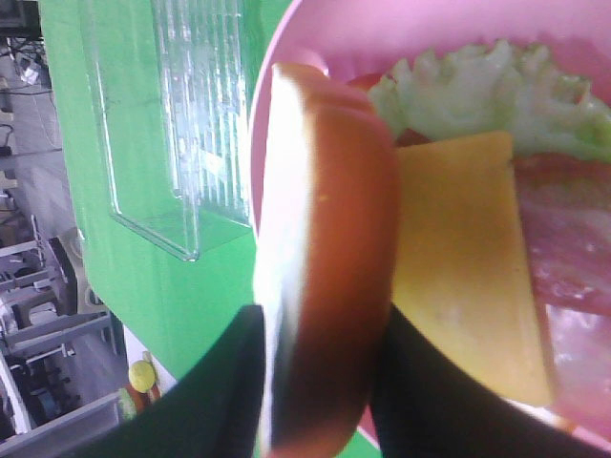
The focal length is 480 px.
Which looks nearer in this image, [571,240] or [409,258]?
[571,240]

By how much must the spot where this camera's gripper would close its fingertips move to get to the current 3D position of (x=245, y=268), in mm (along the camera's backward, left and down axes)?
(-209, 41, 8)

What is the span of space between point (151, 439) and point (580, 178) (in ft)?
0.386

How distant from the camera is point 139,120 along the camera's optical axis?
371 millimetres

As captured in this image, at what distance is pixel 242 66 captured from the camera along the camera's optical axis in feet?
0.921

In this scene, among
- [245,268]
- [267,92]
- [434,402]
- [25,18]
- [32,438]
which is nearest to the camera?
[434,402]

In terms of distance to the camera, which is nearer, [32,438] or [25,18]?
[32,438]

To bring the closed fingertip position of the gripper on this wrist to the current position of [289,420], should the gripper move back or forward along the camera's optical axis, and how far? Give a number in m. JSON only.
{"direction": "back", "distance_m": 0.026}

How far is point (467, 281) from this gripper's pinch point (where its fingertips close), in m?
0.062

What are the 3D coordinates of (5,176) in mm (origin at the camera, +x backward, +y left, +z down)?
(-4577, 2847, -341)

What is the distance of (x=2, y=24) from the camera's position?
244.2 cm

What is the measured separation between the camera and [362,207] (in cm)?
9.0

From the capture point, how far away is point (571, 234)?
0.132m

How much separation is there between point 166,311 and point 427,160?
0.368 metres

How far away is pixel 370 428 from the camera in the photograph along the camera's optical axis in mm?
213

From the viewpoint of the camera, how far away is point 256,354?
0.101 meters

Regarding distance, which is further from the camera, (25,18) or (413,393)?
(25,18)

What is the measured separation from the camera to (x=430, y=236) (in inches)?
6.24

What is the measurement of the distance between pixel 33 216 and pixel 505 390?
191.73 inches

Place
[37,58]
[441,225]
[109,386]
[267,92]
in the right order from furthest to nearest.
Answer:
[109,386]
[37,58]
[267,92]
[441,225]

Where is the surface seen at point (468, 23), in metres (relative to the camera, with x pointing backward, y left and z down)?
(-0.165, -0.056, -0.065)

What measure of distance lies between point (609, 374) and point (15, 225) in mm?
5263

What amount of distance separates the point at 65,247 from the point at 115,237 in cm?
169.3

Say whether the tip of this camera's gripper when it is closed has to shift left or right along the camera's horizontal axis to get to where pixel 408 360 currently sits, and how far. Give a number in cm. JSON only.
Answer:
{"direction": "right", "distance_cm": 1.8}

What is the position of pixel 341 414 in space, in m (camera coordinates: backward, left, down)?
(-0.097, -0.007, 0.041)

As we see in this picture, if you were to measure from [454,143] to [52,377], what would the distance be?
18.671ft

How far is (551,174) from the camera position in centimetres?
13.1
